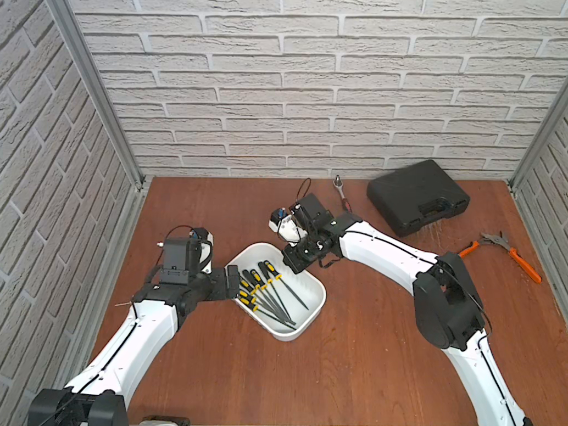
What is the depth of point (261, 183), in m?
1.233
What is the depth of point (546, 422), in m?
0.807
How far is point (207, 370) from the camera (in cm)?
86.9
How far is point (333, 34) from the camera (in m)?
0.921
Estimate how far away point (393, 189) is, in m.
1.157
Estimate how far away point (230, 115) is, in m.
1.090
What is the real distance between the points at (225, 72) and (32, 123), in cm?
43.8
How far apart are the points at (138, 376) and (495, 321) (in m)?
0.798
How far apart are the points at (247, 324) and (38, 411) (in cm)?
53.5
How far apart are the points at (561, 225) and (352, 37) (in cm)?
73.2
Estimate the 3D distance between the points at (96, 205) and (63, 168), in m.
0.159
